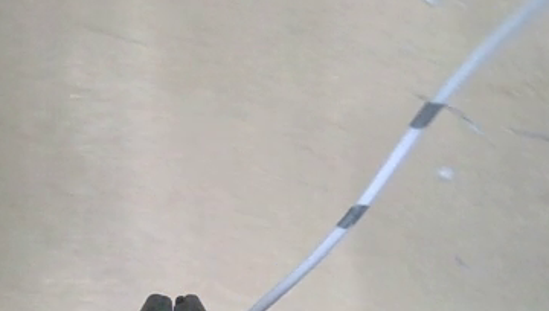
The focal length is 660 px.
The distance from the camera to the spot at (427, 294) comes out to 27.0 cm.
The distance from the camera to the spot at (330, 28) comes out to 28.7 cm.
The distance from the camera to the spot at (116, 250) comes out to 27.8 cm.
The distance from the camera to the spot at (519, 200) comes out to 27.4 cm.
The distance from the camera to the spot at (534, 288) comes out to 26.9 cm.
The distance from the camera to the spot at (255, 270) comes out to 27.5 cm.
